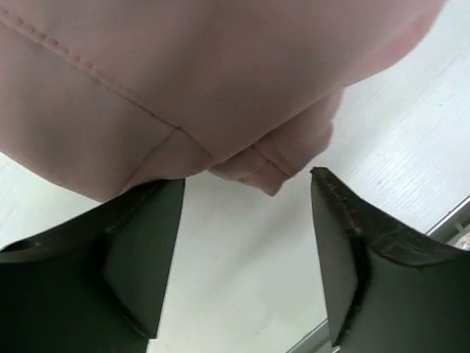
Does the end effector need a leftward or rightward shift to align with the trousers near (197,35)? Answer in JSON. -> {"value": "left"}
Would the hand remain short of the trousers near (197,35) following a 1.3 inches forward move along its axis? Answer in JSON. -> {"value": false}
